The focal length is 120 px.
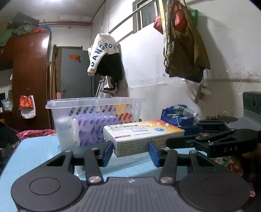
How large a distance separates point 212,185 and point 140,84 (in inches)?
51.19

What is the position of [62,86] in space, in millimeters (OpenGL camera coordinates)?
(-1513, 654, -2349)

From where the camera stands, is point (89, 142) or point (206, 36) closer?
point (89, 142)

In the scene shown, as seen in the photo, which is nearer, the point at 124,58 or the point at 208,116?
the point at 208,116

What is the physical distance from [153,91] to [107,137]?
104.6cm

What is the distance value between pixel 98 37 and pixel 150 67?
2.584ft

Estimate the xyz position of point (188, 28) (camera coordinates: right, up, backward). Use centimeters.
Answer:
(37.6, 57.2, -57.7)

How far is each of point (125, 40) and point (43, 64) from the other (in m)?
1.684

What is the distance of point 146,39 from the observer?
1.114 meters

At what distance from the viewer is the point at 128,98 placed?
31.7 centimetres

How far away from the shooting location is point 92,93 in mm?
2822

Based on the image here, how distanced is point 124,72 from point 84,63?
1618 millimetres

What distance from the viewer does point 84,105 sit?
0.807 feet

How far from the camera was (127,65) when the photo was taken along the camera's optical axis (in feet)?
4.760

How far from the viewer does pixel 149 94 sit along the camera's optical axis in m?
1.198

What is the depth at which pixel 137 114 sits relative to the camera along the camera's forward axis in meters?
0.372

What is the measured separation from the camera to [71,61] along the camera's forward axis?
235.9 centimetres

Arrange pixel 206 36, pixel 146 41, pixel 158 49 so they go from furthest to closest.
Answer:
pixel 146 41 → pixel 158 49 → pixel 206 36

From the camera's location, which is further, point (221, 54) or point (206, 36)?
point (206, 36)

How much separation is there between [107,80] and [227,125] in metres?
1.575

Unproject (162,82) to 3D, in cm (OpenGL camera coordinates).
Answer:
(28.7, 30.5, -103.9)

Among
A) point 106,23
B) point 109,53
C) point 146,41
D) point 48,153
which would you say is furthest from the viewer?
point 106,23

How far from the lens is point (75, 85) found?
2535 millimetres
